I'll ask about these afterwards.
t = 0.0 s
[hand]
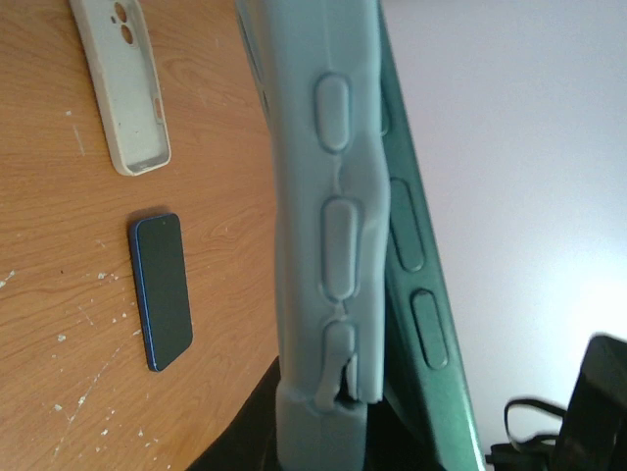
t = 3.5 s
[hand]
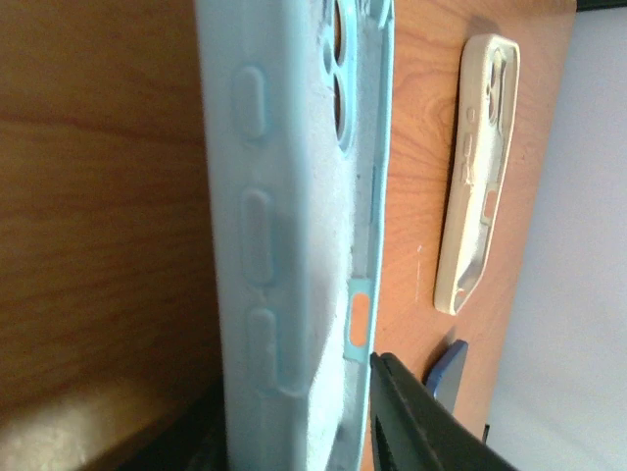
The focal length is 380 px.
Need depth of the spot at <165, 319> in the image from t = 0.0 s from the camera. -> Roughly 37.3 cm from the viewpoint.
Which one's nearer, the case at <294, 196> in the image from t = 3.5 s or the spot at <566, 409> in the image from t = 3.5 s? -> That's the case at <294, 196> in the image from t = 3.5 s.
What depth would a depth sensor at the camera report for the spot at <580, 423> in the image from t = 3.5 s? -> The depth is 62.9 cm.
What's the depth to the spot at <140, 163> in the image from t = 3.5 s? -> Its depth is about 6.3 cm.
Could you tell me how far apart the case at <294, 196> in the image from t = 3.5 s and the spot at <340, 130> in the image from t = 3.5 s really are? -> Straight line: 4.7 cm.
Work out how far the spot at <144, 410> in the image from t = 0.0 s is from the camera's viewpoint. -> Around 34.9 cm.
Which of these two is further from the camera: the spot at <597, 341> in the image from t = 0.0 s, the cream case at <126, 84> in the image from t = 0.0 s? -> The cream case at <126, 84> in the image from t = 0.0 s is more distant.
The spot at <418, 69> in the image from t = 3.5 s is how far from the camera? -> Close to 14.3 cm.
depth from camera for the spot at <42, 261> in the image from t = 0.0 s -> It's roughly 25.3 cm from the lens.
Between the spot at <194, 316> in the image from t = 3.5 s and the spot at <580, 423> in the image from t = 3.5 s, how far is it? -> 78.1 cm or so.
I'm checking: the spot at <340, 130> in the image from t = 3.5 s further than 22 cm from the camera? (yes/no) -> no
